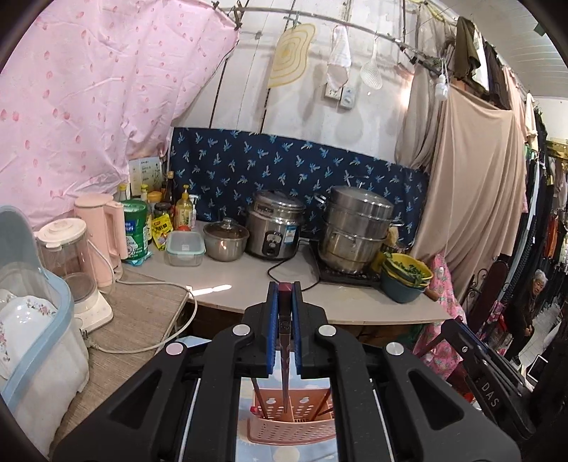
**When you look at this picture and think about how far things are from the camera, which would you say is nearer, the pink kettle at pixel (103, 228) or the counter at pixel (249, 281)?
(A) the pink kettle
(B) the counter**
(A) the pink kettle

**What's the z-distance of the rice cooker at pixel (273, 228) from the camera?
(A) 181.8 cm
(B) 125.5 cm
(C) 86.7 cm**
(C) 86.7 cm

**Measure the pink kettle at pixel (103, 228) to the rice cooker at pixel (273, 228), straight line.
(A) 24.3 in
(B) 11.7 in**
(A) 24.3 in

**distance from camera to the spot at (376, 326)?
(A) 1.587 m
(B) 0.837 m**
(B) 0.837 m

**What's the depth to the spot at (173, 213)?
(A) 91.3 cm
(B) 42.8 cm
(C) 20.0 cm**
(A) 91.3 cm

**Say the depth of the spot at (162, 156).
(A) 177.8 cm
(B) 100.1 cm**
(B) 100.1 cm

